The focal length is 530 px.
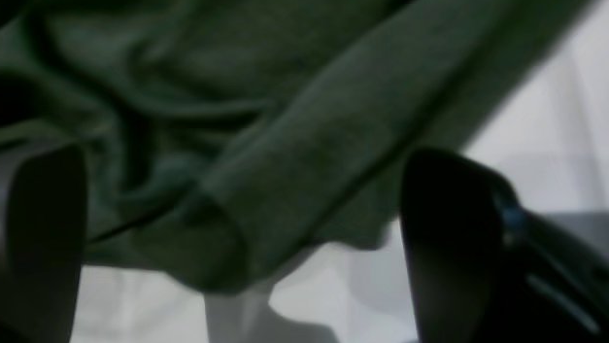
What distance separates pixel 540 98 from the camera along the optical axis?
0.126m

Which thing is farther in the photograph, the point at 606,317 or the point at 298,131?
the point at 298,131

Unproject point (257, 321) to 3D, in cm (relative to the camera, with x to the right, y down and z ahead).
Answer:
(-1.4, 4.6, 15.8)

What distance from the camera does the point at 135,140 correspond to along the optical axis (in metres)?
0.144

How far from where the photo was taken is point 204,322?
16.4cm

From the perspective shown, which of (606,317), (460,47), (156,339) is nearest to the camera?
(606,317)

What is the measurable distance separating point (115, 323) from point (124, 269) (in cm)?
2.2

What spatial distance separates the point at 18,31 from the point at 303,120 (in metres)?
0.093

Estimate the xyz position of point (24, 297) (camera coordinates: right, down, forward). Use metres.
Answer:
(-0.041, 0.018, 0.071)

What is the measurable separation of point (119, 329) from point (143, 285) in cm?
2.2

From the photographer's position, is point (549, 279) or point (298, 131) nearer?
point (549, 279)

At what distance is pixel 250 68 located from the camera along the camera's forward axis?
0.478 feet

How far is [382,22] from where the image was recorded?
0.134m

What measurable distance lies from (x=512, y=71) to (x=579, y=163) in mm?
25

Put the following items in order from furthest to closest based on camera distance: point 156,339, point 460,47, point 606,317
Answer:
1. point 156,339
2. point 460,47
3. point 606,317

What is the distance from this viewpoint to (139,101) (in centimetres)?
14.6

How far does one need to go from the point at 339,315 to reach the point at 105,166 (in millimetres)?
78

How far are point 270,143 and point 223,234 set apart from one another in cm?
3.0

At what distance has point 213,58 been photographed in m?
0.148

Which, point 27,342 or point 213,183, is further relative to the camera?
point 213,183

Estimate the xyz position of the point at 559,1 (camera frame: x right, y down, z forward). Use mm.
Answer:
(52, -34, 121)

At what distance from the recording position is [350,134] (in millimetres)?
134

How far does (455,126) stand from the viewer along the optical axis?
0.433 feet
